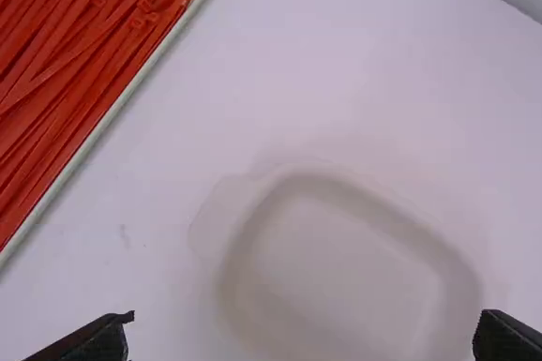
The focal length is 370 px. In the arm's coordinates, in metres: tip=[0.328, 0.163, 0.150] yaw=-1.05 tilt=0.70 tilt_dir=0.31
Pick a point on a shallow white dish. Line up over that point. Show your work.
Shallow white dish: at (348, 279)
Where the gripper would land: (261, 300)
Offset right in the image ≈ 0.068 m
Offset up in the image ≈ 0.015 m
Image right, in the arm's axes = (cos(yaw), sin(yaw)) = (cos(-1.05), sin(-1.05)) = (0.498, -0.867)
Image up, in the arm's axes = (-sin(yaw), cos(yaw)) = (0.867, 0.498)
Move = offset right · image right + offset up · image up = 0.068 · (0.498, -0.867) + 0.015 · (0.867, 0.498) = (0.047, -0.051) m
New position = tip + move = (0.328, 0.163) + (0.047, -0.051) = (0.375, 0.112) m
Length of the move = √(0.047² + (-0.051)²) = 0.069 m
Lined up already (within 0.02 m)? 0.069 ≥ 0.02, so no
